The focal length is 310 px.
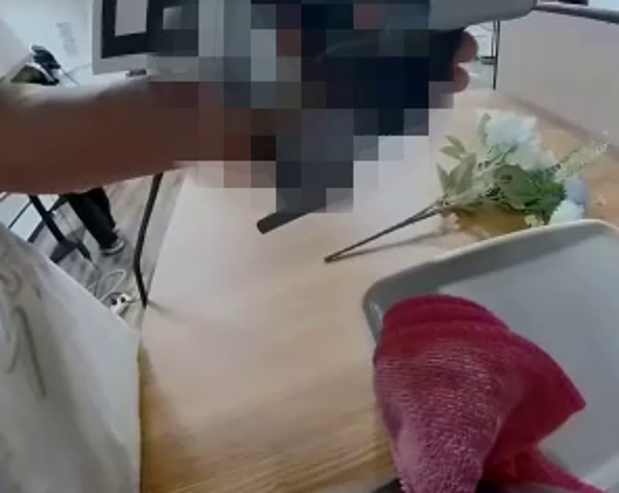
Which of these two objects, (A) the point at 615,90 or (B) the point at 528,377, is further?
(A) the point at 615,90

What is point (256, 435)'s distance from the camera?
21.6cm

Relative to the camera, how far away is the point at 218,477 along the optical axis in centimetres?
19.9

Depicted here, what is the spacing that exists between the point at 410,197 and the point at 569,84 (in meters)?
0.517

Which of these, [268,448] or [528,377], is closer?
[528,377]

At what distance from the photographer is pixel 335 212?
42.2cm

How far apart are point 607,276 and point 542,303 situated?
0.056 meters

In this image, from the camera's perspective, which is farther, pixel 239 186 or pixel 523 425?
pixel 239 186

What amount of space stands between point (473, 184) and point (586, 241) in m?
0.181

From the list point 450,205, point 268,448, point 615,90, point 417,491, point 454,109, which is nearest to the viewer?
point 417,491

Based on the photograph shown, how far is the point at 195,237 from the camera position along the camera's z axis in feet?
1.554

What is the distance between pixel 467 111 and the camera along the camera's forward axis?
2.139ft

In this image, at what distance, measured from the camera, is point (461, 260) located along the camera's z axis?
17.3 centimetres

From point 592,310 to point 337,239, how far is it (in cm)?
28.1

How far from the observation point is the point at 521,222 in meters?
0.310

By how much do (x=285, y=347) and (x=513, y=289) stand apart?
0.628 ft

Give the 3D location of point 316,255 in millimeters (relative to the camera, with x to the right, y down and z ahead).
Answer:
(8, 10, 359)

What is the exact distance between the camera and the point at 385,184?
44.8 cm

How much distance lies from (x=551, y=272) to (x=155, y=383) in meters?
0.337

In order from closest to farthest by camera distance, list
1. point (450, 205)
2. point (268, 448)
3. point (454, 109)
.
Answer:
point (268, 448) → point (450, 205) → point (454, 109)

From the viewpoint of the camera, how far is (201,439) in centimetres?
22.8

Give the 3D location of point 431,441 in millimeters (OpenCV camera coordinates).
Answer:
(32, 56, 75)

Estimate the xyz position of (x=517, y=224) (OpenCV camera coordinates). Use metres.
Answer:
(0.229, -0.035, 0.310)
